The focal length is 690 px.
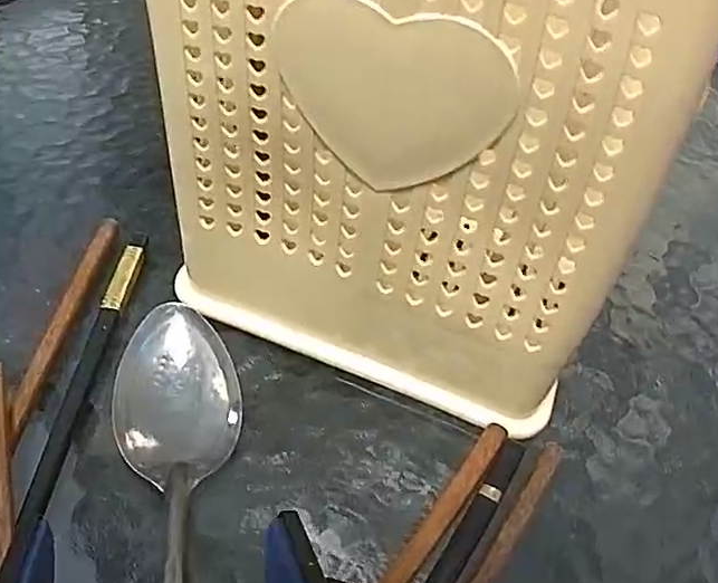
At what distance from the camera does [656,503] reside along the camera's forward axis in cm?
20.4

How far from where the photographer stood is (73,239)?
252 millimetres

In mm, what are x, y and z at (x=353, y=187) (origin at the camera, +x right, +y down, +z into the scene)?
(-1, -27, 179)

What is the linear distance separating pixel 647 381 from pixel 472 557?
10.6 centimetres

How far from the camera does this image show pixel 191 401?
183 millimetres

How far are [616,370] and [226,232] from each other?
14.9 centimetres

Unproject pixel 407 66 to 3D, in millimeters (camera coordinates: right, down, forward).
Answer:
(13, -49, 147)

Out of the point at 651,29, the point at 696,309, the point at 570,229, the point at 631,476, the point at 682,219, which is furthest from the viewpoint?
the point at 682,219

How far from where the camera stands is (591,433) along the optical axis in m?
0.220

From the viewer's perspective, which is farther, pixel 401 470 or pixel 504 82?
pixel 401 470

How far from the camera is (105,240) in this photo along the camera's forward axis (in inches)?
9.57

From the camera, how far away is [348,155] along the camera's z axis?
0.169m

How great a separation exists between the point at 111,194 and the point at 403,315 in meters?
0.146

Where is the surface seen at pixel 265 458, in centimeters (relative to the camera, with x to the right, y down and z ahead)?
(-2.6, 4.8, 19.4)

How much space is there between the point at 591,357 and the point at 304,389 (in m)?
0.109

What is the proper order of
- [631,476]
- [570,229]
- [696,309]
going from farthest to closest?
[696,309] > [631,476] > [570,229]

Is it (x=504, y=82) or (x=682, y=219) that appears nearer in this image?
(x=504, y=82)

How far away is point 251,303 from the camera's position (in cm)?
22.4

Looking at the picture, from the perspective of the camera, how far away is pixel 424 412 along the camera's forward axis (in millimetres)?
216

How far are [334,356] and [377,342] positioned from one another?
0.016 metres

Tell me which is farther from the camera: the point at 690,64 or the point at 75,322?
the point at 75,322

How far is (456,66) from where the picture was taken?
143mm

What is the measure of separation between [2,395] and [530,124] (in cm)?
16.3
